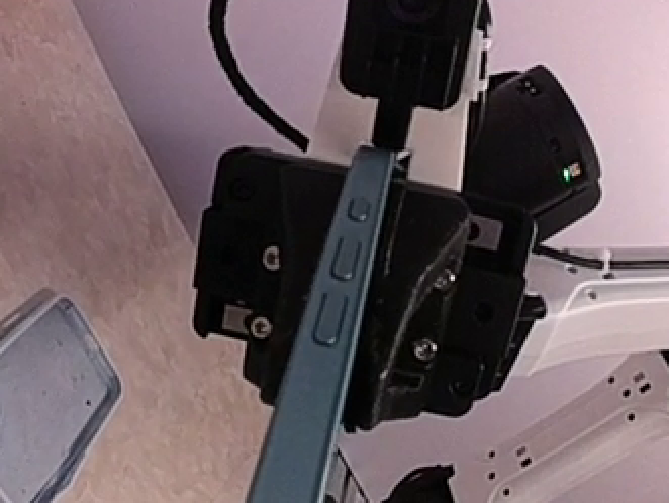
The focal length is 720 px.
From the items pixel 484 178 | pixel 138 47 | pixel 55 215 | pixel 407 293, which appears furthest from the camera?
pixel 138 47

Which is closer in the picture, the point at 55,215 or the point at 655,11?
the point at 55,215

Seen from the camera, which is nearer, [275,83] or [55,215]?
[55,215]

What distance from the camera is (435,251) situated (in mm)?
181

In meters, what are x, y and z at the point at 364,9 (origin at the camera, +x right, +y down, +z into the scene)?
(0.008, -0.065, 0.185)

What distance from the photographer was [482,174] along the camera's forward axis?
29.1 centimetres

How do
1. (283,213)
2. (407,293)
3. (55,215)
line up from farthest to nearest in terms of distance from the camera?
(55,215) → (283,213) → (407,293)

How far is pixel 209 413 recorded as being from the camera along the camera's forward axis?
54.9 cm

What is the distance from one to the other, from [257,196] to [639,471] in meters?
0.722

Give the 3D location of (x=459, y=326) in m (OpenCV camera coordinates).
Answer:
(0.038, 0.023, 0.214)

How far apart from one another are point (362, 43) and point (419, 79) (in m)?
0.019

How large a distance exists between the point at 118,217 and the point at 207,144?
0.702 ft

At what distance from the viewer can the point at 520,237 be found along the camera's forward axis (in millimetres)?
218

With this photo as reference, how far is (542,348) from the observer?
355 mm

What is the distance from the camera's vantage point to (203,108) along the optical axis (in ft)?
2.452

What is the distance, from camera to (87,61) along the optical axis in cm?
64.1

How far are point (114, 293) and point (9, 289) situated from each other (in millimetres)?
121

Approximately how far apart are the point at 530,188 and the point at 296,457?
0.233 m

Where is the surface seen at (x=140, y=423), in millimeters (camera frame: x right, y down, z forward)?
(-126, 112, 445)

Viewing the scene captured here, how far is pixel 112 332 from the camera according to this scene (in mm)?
467

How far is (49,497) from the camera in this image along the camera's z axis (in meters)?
0.321

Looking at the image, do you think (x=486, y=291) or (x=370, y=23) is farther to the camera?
(x=486, y=291)

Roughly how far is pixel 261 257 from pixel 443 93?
6.9cm
